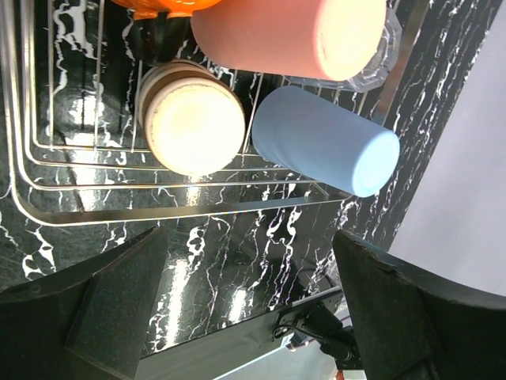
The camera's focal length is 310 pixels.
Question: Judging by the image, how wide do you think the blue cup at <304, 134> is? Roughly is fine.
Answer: 0.07 metres.

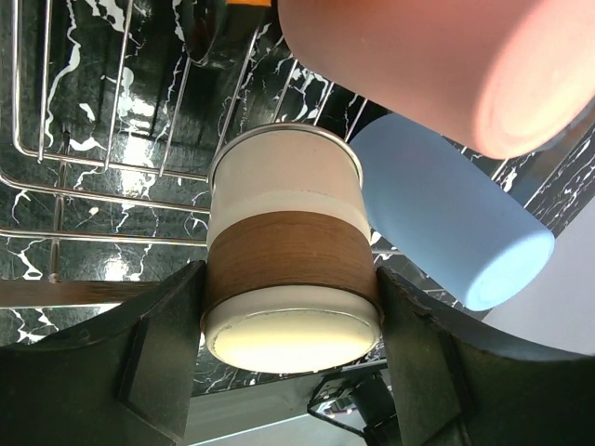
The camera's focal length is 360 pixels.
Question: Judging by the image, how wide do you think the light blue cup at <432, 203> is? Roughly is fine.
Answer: 0.07 metres.

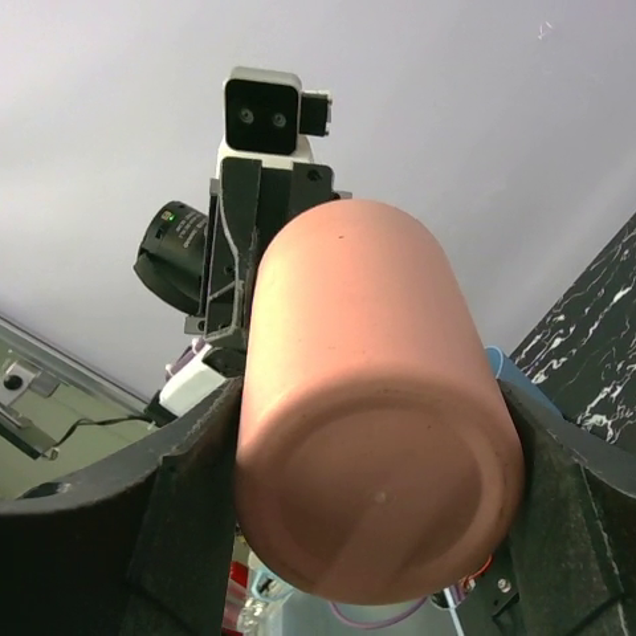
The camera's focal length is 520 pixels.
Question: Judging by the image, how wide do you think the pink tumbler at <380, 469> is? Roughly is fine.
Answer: 0.06 metres.

